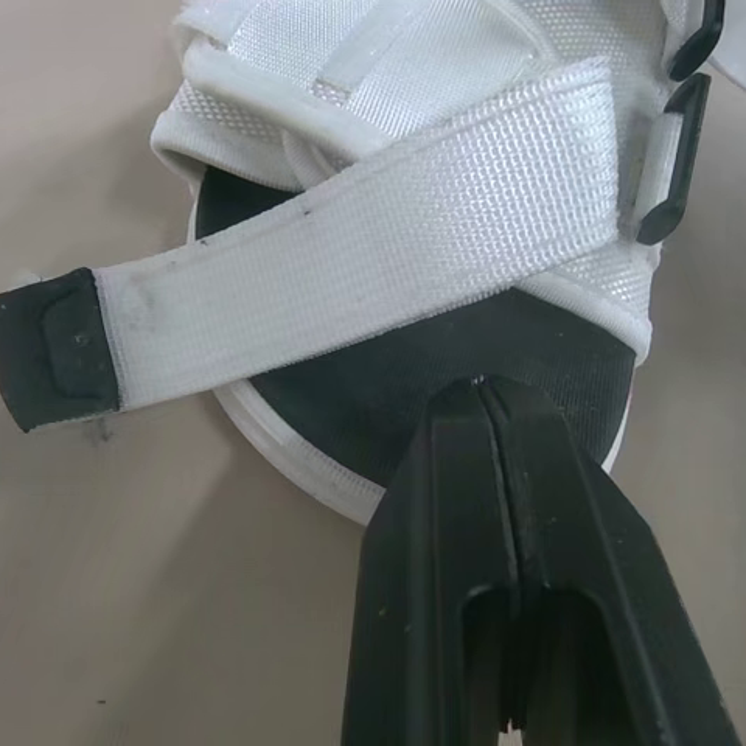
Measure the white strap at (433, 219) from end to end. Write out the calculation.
Physical size ≈ 8.3 cm
Edges: (113, 356), (614, 143)
Size in the image = √((614 - 113)² + (356 - 143)²) = 544 px
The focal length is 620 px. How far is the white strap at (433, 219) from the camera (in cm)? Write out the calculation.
Depth = focal length × physical size / size in the image = 620 × 8.3 / 544 = 9.5 cm
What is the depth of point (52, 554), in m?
0.099
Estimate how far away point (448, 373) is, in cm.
10.5
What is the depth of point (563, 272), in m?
0.104
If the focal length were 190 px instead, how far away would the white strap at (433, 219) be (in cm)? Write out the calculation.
Depth = focal length × physical size / size in the image = 190 × 8.3 / 544 = 2.9 cm
